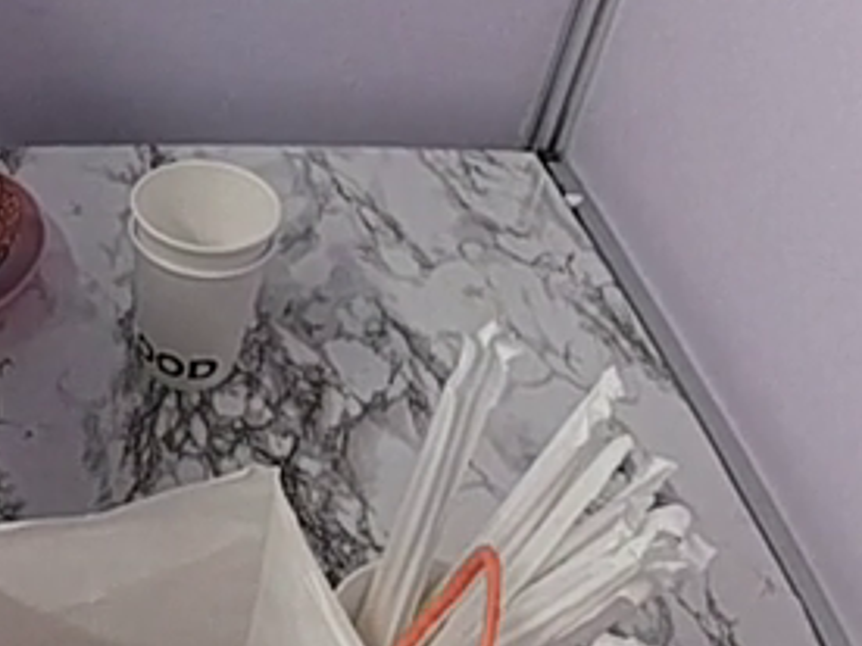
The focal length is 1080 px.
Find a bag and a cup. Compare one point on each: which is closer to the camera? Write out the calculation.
Bag: pixel (163, 638), depth ≈ 34.5 cm
Cup: pixel (207, 216), depth ≈ 65.0 cm
Depths: 34.5 < 65.0
Answer: bag
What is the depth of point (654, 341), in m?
0.817
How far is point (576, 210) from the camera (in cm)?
93.5
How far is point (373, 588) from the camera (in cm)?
48.4
